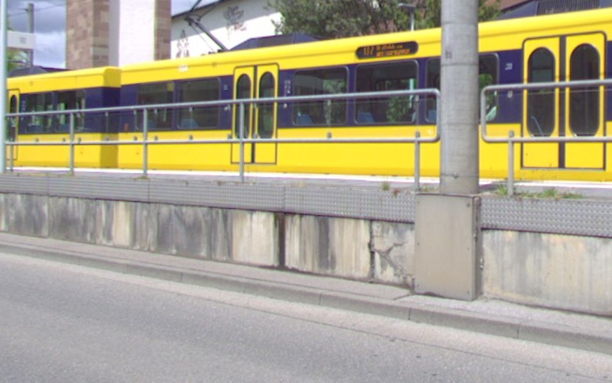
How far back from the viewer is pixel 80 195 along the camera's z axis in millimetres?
10925

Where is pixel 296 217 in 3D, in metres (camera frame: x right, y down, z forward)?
(-0.08, 0.24, 8.01)

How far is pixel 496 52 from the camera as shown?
41.3 feet

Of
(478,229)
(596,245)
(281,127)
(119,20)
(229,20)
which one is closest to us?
(596,245)

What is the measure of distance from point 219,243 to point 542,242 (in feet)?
13.2

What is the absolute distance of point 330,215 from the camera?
767 cm

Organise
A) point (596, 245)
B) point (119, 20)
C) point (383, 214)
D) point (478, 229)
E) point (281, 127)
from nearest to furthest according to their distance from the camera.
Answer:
1. point (596, 245)
2. point (478, 229)
3. point (383, 214)
4. point (281, 127)
5. point (119, 20)

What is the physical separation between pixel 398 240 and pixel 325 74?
11.7 meters

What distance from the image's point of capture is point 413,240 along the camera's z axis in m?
6.91

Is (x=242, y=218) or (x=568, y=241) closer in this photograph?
(x=568, y=241)

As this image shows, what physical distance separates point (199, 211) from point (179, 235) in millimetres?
514

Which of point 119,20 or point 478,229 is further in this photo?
point 119,20

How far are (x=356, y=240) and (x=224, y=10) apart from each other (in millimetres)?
66935

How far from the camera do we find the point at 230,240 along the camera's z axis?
8.74 metres

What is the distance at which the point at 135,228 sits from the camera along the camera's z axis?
10.0 m

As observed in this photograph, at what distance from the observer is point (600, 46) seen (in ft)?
36.8

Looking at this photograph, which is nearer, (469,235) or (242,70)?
(469,235)

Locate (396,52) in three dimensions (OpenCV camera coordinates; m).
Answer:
(1.65, -2.44, 14.14)

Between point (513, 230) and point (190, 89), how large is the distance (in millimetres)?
16331

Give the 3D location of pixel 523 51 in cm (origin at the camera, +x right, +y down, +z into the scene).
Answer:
(350, -218, 1227)

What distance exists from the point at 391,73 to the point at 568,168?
20.7 ft

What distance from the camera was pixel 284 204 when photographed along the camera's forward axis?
812 centimetres

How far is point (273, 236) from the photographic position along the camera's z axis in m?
8.30
